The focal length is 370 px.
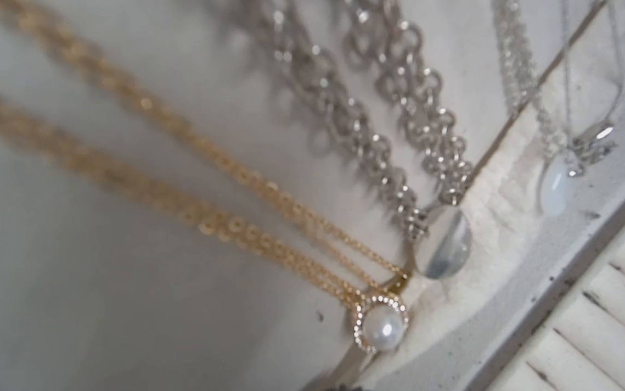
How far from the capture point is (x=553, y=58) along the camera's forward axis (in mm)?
108

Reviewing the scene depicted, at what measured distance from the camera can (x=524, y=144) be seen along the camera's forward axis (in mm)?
122

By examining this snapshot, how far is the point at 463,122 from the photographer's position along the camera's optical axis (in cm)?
9.3

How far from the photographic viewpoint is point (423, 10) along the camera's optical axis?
67 mm

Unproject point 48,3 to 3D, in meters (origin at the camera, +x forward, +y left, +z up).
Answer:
(0.042, 0.029, 0.020)

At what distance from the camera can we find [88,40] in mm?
45

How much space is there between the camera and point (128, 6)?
0.147 feet

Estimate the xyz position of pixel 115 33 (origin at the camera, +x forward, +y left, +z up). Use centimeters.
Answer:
(4.5, 2.3, 1.8)

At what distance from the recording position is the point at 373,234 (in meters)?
0.104

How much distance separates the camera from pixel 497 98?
0.322 feet

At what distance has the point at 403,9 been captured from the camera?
0.212ft
